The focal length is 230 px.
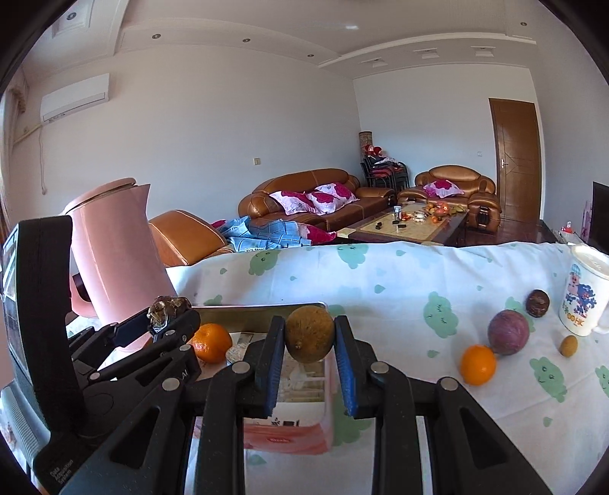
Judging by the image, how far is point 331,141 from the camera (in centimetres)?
354.4

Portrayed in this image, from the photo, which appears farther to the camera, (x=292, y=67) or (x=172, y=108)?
(x=292, y=67)

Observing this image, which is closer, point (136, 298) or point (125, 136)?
point (136, 298)

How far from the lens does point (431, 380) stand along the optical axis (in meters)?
0.177

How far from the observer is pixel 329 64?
9.665ft

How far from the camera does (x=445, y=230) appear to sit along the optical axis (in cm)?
146.9

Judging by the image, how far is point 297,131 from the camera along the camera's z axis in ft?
10.014

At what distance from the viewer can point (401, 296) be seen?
0.932ft

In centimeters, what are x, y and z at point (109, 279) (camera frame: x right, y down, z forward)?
(-24.4, 2.1, 21.2)

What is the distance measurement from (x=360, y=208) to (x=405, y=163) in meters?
1.993

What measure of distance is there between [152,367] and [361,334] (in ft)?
0.712

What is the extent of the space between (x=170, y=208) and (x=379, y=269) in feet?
7.807

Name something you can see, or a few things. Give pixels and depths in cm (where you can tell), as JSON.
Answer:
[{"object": "small brown fruit", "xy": [569, 345]}, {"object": "white cloth", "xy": [400, 274], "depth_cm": 29.3}, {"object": "brown-yellow round fruit", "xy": [310, 335], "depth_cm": 10.8}, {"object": "purple fruit", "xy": [508, 332]}, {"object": "dark fruit", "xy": [537, 303]}, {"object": "white mug", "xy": [584, 291]}]

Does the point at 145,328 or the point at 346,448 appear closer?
the point at 346,448

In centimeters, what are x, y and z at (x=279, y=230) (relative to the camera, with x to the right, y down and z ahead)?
(-17.9, -20.6, 151.6)

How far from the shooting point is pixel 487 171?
2814 mm

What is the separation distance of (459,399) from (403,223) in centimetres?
179.7

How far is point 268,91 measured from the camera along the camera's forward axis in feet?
8.420
